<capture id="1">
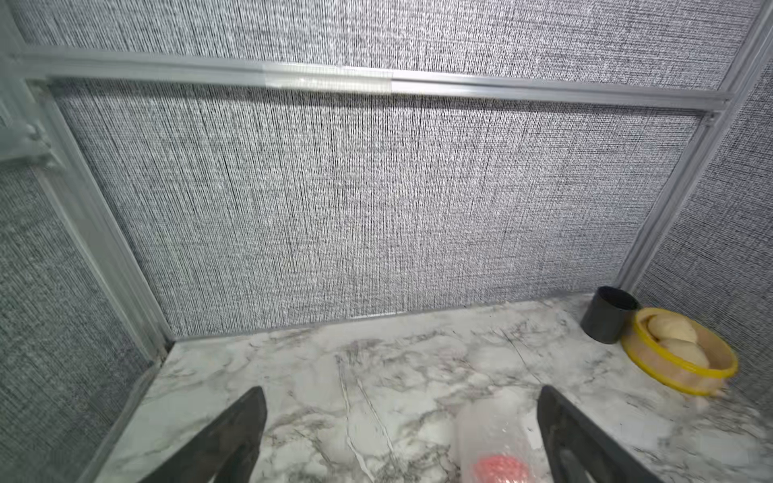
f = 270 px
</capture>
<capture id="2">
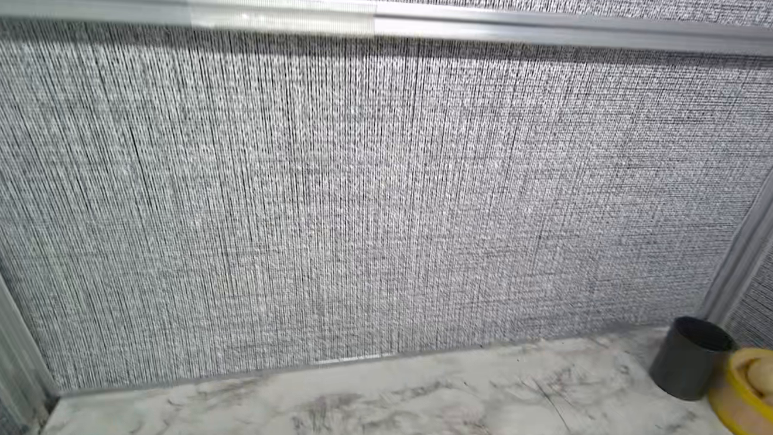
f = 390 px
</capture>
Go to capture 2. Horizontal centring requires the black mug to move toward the left.
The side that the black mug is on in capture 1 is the right.
